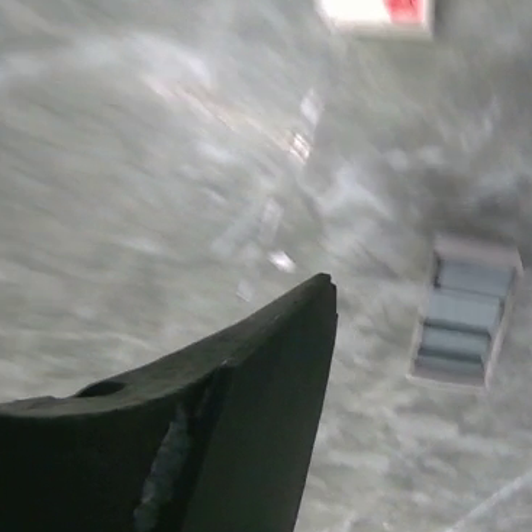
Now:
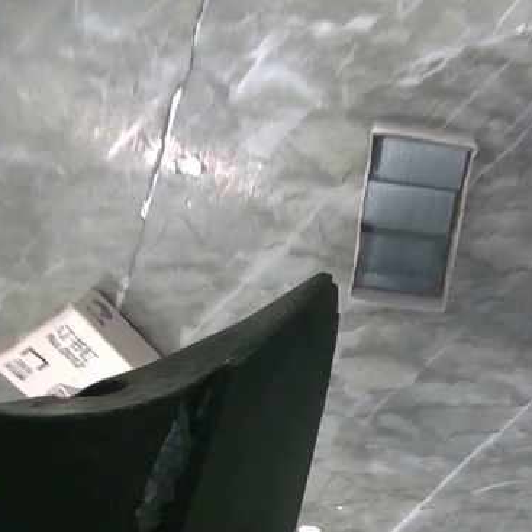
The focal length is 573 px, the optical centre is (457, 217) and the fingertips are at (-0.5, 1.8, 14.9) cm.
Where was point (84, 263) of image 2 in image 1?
[193, 328]
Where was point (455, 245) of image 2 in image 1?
[499, 338]
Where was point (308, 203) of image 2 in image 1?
[375, 292]
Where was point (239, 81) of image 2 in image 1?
[324, 196]
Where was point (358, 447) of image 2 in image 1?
[405, 480]
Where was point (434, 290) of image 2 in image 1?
[478, 371]
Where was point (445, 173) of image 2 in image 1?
[494, 282]
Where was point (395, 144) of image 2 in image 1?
[453, 260]
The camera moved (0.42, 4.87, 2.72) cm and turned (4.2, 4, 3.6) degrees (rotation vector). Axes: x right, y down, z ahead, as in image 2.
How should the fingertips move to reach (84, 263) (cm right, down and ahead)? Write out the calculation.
Same point in image 1: (193, 328)
Lens distortion: small
Corrected for the turn = (193, 328) rotated by (-4.2, -4, -3.6) degrees = (147, 396)
Disparity in y = 396 − 263 = 133 px
Pixels from centre = 396 − 217 = 179 px
Depth = (focal length × move down − pixels from centre × move ahead) / disparity = (573 × 4.87 − 179 × 2.72) / 133 = (2790.51 − 486.88) / 133 = 2303.63 / 133 = 17.3 cm
Right of the camera = (x − centre x) × depth / focal length = (84 − 457) × 17.3 / 573 = -11.3 cm
Down from the camera = (y − centre y) × depth / focal length = (263 − 217) × 17.3 / 573 = 1.4 cm
Offset = (right, down, depth) − fingertips = (-11.3, 1.4, 17.3) − (-0.5, 1.8, 14.9) = (-10.8, -0.4, 2.4) cm
Between the fingers? no
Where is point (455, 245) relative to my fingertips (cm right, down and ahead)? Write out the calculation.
Same point in image 1: (499, 338)
Lens distortion: small
Corrected for the turn = (499, 338) rotated by (-4.2, -4, -3.6) degrees = (468, 380)
Disparity in y = 380 − 245 = 135 px
Pixels from centre = 380 − 217 = 163 px
Depth = (focal length × move down − pixels from centre × move ahead) / disparity = (573 × 4.87 − 163 × 2.72) / 135 = (2790.51 − 443.36) / 135 = 2347.15 / 135 = 17.4 cm
Right of the camera = (x − centre x) × depth / focal length = (455 − 457) × 17.4 / 573 = -0.1 cm
Down from the camera = (y − centre y) × depth / focal length = (245 − 217) × 17.4 / 573 = 0.9 cm
Offset = (right, down, depth) − fingertips = (-0.1, 0.9, 17.4) − (-0.5, 1.8, 14.9) = (0.4, -0.9, 2.5) cm
Between the fingers? no
